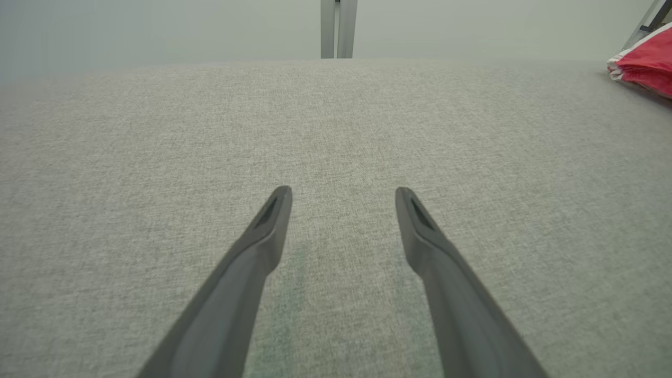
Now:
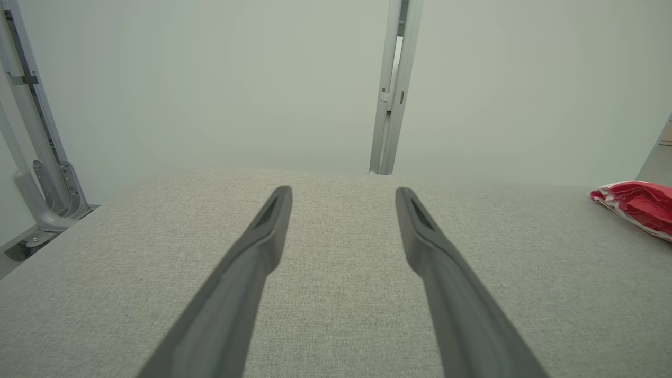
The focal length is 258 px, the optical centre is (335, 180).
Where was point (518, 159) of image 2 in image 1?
[502, 36]
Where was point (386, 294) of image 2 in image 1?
[364, 276]
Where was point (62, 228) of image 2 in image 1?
out of view
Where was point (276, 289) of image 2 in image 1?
[112, 311]
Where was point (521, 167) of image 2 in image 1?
[504, 46]
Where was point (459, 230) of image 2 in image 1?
[471, 125]
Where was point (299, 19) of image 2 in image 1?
out of view
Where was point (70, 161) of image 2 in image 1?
out of view
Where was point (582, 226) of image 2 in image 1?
[621, 105]
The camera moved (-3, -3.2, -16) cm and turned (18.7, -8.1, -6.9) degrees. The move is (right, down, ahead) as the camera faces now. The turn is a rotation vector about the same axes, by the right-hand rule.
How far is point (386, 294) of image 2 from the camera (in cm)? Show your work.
Same point in image 1: (364, 276)
Lens distortion: small
Corrected for the turn = (364, 276) rotated by (-18.7, 8.1, 6.9) degrees = (392, 401)
Shift in y = 401 − 294 = 107 px
Pixels from centre = 401 − 180 = 221 px
Depth = (focal length × move down − pixels from centre × move ahead) ÷ shift = (258 × (-3.2) − 221 × (-16)) ÷ 107 = (-825.6 − (-3536)) ÷ 107 = 2710.4 ÷ 107 = 25.3 cm
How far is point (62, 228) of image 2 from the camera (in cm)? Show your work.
Same point in image 1: out of view, so can't triangulate
Depth by eye ≈ 76.9 cm
